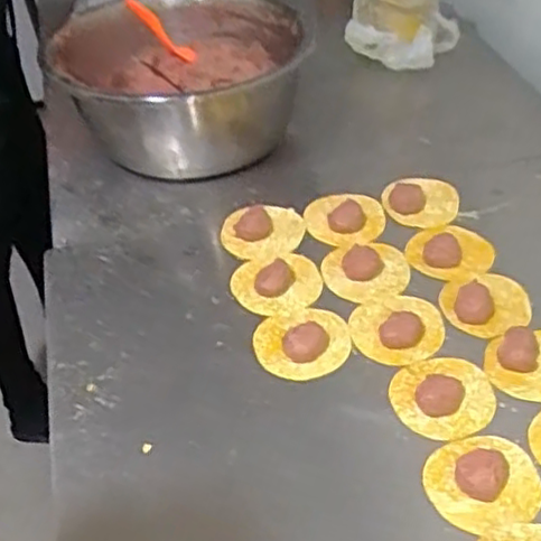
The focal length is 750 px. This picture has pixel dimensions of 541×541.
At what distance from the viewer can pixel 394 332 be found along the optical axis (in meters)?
0.642

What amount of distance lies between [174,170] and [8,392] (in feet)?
2.814

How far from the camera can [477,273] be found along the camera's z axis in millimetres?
690

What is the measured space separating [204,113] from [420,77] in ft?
0.976

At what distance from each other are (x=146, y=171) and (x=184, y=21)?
0.223 m

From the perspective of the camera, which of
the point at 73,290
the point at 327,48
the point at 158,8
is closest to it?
the point at 73,290

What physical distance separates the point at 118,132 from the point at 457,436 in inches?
19.67

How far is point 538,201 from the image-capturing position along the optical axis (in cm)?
80.3

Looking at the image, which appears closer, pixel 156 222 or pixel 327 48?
pixel 156 222

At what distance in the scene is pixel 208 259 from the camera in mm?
761

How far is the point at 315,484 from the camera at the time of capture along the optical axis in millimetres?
543

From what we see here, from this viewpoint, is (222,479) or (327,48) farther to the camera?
(327,48)

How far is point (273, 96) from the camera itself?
2.736 ft

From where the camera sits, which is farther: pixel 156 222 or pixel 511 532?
pixel 156 222

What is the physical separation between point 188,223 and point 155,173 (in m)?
0.084

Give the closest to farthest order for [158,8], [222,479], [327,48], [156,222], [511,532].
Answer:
[511,532] → [222,479] → [156,222] → [158,8] → [327,48]

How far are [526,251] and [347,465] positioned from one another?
0.351 m

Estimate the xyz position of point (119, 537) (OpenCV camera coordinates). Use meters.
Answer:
(-0.108, 0.191, 0.537)

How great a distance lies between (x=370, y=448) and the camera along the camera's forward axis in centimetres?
56.3

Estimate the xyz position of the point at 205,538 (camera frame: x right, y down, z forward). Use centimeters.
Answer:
(-4.6, 18.7, 51.8)

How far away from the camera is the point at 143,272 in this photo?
758 millimetres

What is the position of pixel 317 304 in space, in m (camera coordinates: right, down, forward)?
(0.043, 0.031, 0.691)

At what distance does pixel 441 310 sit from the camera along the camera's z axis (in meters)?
0.660
